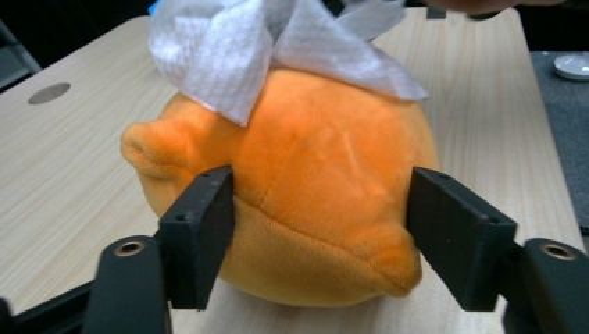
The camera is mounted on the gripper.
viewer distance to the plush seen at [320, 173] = 88 mm
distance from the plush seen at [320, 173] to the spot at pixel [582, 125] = 1404 mm
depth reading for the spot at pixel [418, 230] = 93 mm
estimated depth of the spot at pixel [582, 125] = 1055 mm
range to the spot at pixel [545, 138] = 201 mm
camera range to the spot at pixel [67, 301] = 61 mm
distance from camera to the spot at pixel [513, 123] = 216 mm
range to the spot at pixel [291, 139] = 109 mm
